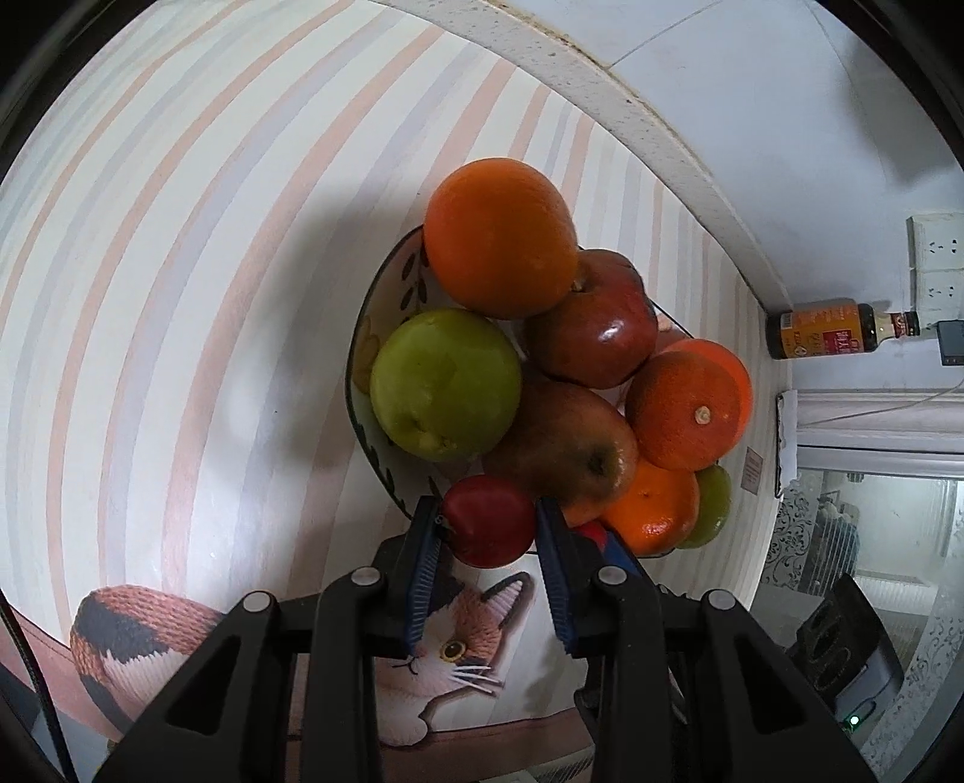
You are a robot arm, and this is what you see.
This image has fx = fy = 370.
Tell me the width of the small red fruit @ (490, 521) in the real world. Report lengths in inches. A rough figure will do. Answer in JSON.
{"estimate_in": 1}
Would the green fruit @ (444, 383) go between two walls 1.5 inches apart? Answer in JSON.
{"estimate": false}
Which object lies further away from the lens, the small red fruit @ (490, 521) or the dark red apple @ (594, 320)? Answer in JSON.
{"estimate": "dark red apple"}
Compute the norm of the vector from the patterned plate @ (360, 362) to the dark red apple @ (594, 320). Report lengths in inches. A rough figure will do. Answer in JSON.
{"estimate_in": 4}
